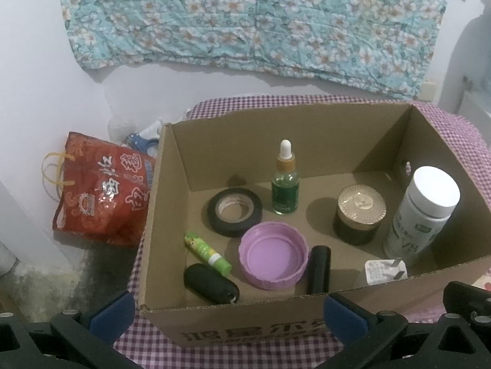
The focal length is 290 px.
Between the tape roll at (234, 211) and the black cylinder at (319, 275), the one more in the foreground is the black cylinder.
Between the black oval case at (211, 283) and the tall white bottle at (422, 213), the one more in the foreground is the tall white bottle.
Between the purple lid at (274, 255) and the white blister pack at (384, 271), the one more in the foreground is the white blister pack.
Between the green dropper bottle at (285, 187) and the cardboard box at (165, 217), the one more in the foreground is the cardboard box.
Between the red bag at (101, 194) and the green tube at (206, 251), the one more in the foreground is the green tube.
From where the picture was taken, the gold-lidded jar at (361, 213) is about 27.5 cm away.
